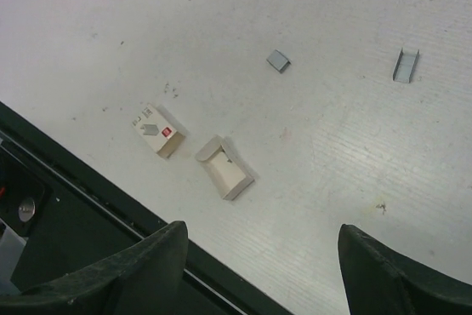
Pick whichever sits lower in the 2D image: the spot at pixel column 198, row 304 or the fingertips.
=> In the 2D image, the spot at pixel column 198, row 304 appears lower than the fingertips.
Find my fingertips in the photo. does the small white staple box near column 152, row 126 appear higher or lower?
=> The small white staple box near column 152, row 126 is higher in the photo.
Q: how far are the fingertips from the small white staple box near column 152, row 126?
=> Looks like 22.1 cm.
